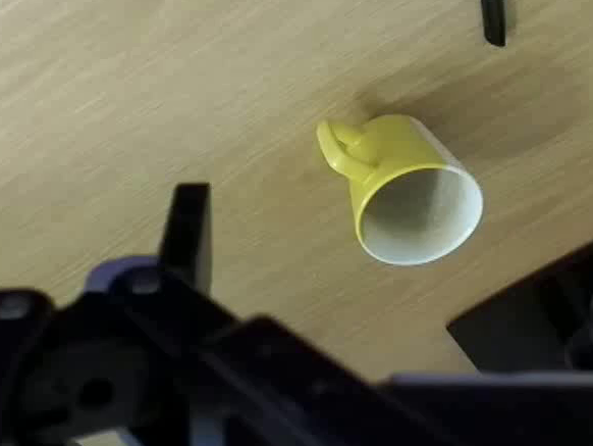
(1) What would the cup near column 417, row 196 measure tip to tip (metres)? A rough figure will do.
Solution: The estimate for the length of the cup near column 417, row 196 is 0.12m.
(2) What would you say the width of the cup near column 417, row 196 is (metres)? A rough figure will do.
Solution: The span of the cup near column 417, row 196 from edge to edge is 0.08m.
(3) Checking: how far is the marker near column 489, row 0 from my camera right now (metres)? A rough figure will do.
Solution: The marker near column 489, row 0 is at a depth of 0.59m.
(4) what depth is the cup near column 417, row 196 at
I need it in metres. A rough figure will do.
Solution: The cup near column 417, row 196 is at a depth of 0.63m.
